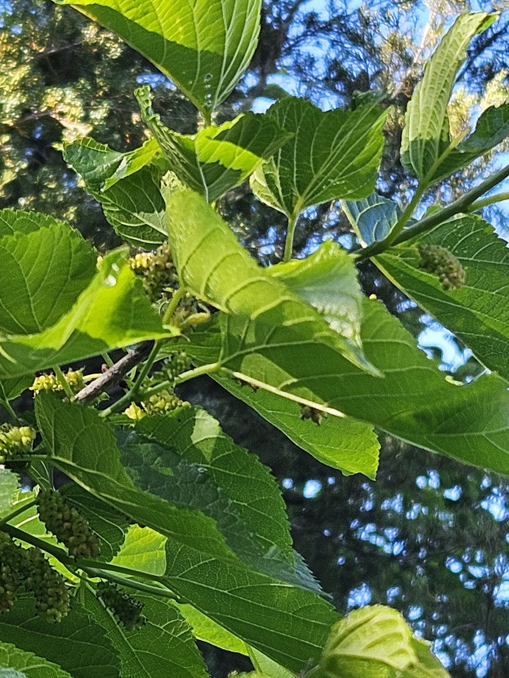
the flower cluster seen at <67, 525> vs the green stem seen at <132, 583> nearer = flower cluster
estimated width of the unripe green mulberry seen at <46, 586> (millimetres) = 10
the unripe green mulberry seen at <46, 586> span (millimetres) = 24
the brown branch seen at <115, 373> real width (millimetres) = 5
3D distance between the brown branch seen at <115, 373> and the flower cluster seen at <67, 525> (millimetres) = 48
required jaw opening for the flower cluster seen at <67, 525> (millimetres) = 10
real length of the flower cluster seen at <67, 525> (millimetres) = 26
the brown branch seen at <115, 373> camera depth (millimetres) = 355
